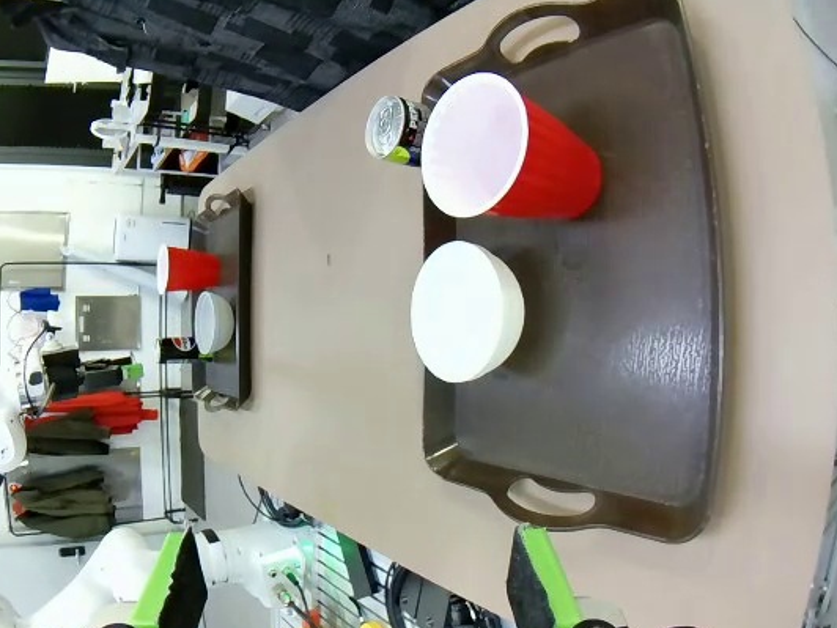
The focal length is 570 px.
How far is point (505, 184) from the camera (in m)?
0.33
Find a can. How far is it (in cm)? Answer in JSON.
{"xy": [395, 128], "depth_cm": 47.1}
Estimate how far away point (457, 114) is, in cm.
36.3
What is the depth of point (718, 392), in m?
0.30
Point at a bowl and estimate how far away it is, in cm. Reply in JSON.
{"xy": [468, 312], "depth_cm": 43.3}
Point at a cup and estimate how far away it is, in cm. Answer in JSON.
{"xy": [507, 148], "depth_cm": 32.5}
